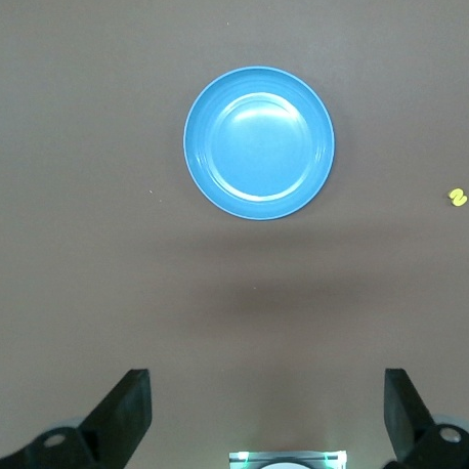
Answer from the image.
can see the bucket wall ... No
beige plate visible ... No
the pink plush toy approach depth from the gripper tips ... Not in frame
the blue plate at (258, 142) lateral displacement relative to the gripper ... Left by 1.5 inches
